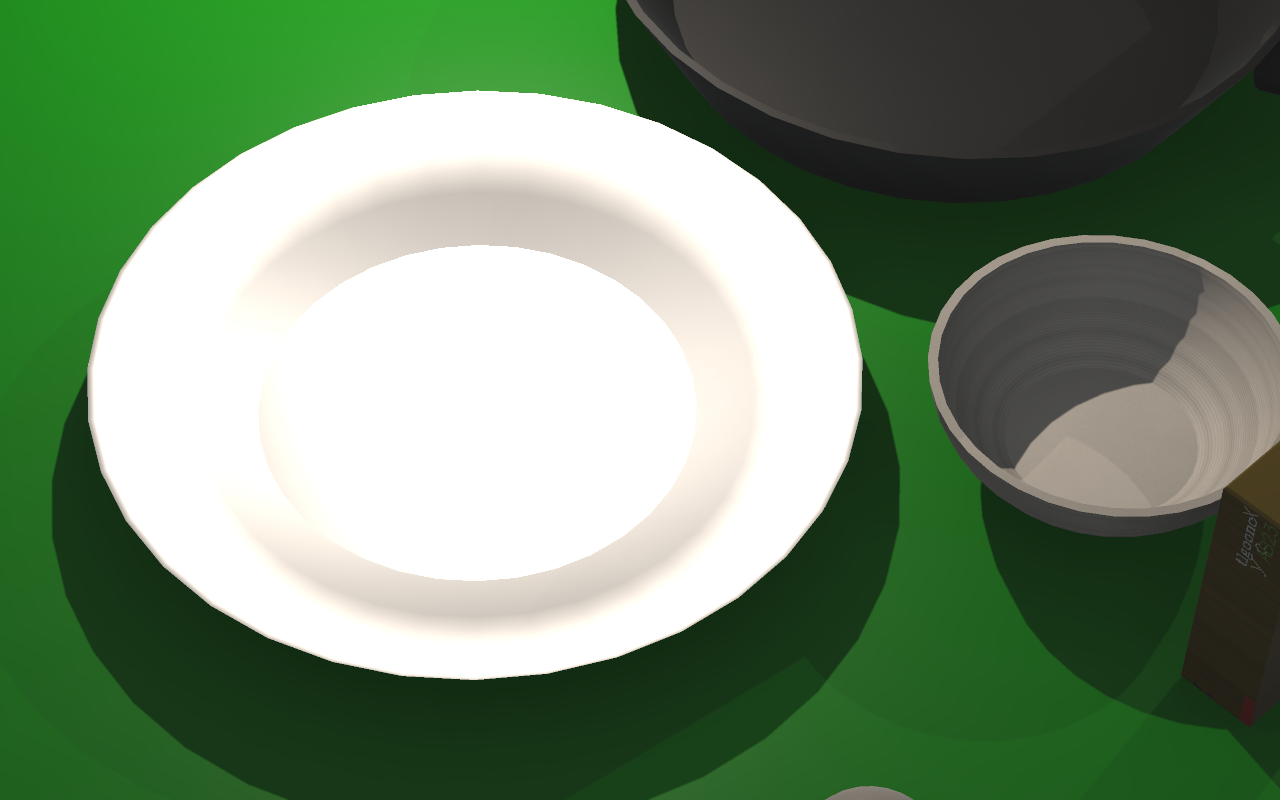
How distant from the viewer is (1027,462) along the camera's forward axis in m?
1.029

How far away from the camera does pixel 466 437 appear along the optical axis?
1033 mm

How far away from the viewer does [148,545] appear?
980mm

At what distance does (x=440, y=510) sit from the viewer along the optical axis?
39.94 inches

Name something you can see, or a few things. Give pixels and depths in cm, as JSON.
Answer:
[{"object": "bowl", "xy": [1107, 382], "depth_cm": 105.0}]

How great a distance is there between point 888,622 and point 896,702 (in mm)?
28

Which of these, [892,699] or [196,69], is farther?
[196,69]

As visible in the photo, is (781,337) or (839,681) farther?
(781,337)

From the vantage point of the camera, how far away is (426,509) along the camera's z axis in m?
1.015

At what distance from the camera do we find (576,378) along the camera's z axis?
1048mm

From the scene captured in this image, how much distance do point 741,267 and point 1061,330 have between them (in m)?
0.101

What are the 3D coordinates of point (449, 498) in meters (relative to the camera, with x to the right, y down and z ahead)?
(-0.057, 0.029, 1.018)

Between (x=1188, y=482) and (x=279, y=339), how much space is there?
0.923 ft

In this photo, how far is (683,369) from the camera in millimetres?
1051

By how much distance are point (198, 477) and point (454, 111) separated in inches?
6.33

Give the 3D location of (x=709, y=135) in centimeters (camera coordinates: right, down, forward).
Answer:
(2.3, -8.7, 112.2)

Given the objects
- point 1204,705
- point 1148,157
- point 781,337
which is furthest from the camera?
point 1148,157

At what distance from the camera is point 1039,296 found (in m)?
1.050
